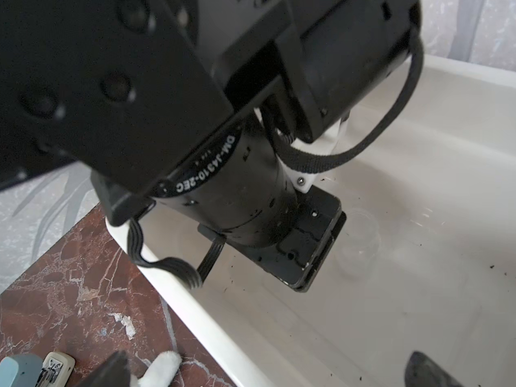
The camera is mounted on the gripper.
**Please estimate how far the white bin at column 508, row 186 lies ahead of the gripper tips along its pointing axis. Give it in inches. Round it.**
5 in.

**Say the move that gets the fingers lined up with the white bin at column 508, row 186. Give it in inches. Round it.**
Needs 8 in right and 0 in up to point at the white bin at column 508, row 186.

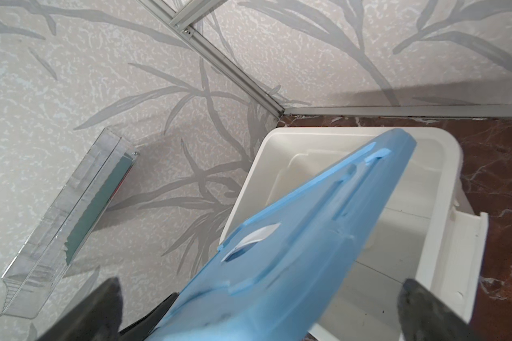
**Please estimate how far the white bin at column 427, row 240 lies ahead of the gripper tips along its pointing axis. Give it in inches. Round it.**
5 in.

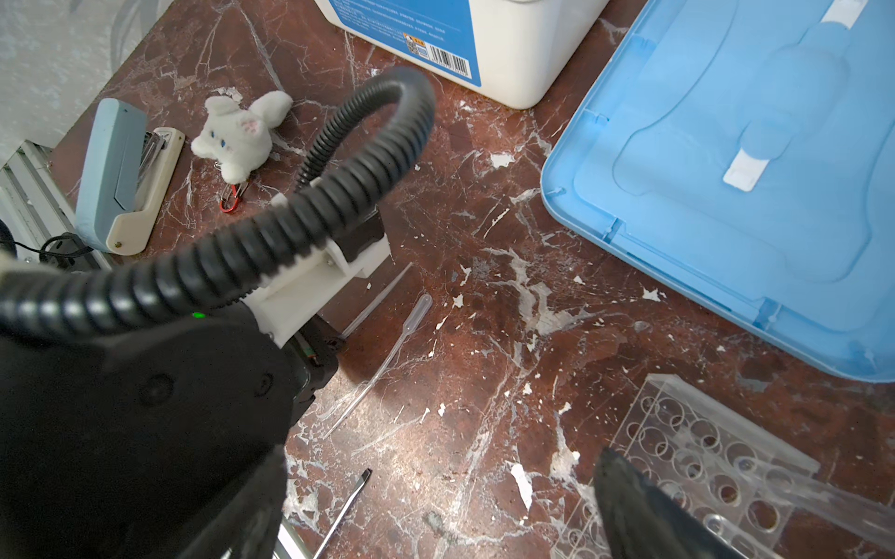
**Please estimate how far the blue lid at column 719, row 167 lies ahead of the gripper tips along its pointing axis. Give it in inches. Round it.**
7 in.

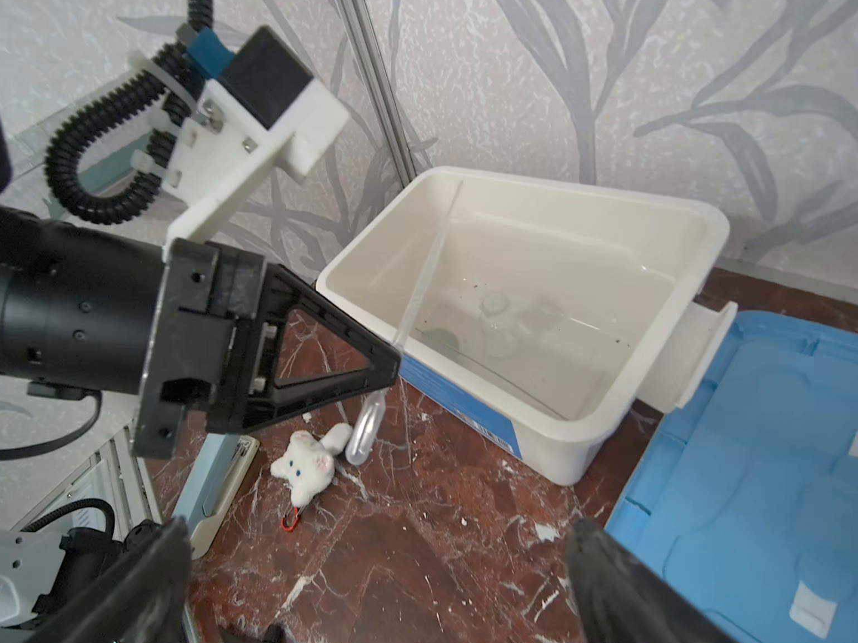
**Please estimate how far the blue lid at column 767, row 510 lies ahead of the gripper tips along its pointing axis. Give it in inches. Round it.**
6 in.

